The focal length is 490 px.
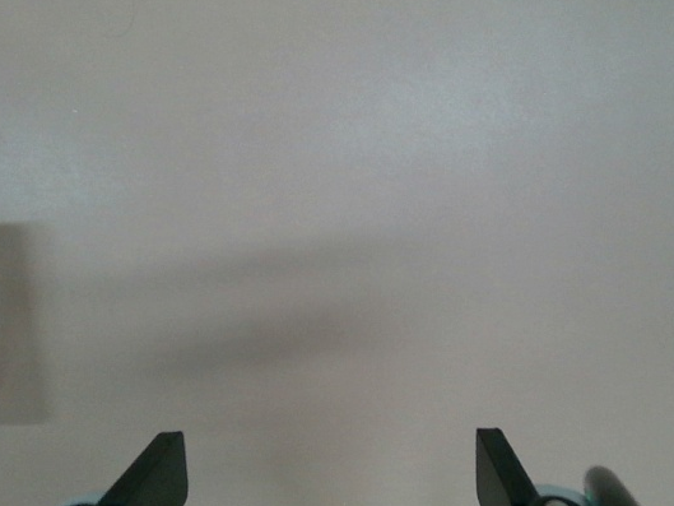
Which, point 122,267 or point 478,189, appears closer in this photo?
point 478,189

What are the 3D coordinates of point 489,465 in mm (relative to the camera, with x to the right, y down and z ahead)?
(41, 57, 129)

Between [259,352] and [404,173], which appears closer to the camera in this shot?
[404,173]

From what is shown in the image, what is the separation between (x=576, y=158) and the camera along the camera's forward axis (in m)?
0.526

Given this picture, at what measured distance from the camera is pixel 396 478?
60.1 cm

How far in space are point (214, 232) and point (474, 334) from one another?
0.322m

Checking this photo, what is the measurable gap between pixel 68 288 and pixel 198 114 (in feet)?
0.850

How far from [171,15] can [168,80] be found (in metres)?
0.067

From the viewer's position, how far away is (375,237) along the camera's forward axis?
558 millimetres

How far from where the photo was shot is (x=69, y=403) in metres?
0.620

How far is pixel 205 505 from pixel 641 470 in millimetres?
543

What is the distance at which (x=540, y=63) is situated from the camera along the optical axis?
0.514 meters

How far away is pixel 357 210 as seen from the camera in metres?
0.555

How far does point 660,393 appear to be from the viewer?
1.834 feet

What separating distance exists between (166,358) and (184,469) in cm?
47.8

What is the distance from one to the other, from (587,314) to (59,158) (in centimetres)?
62.9

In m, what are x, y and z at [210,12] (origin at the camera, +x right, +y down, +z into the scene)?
(-0.134, -0.257, 0.534)

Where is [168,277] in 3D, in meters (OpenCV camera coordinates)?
(-0.195, 0.028, 0.584)

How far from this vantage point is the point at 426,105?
1.740 feet

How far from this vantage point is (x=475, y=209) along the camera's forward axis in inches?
21.41

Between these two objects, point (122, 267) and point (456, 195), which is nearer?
point (456, 195)
